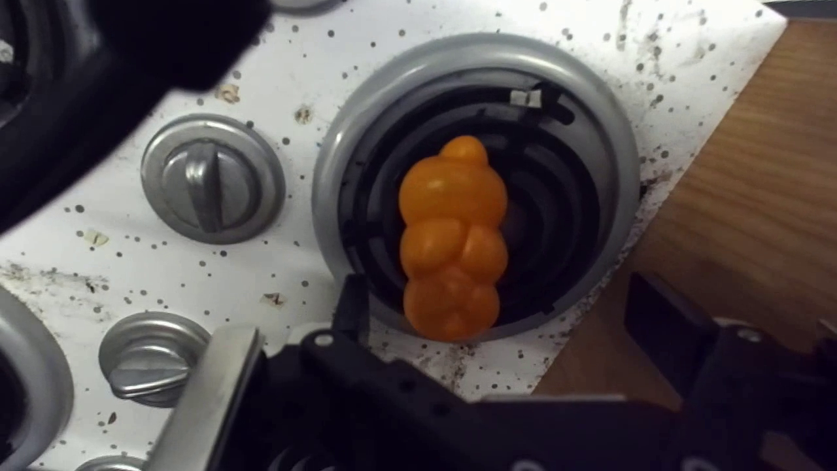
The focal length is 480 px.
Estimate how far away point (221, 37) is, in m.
0.172
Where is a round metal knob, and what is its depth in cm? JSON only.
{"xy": [212, 180], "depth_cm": 18.2}
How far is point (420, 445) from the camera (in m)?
0.079
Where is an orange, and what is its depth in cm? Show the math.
Pixel: (454, 242)
Endpoints: (452, 141), (454, 341)
Size in pixels = √((454 - 452)² + (341 - 141)²) = 200 px
Physical size ≈ 7.5 cm
Depth = focal length × physical size / size in pixels = 480 × 7.5 / 200 = 18.0 cm
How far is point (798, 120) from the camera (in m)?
0.166
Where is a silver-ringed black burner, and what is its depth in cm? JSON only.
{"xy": [556, 202], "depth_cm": 19.3}
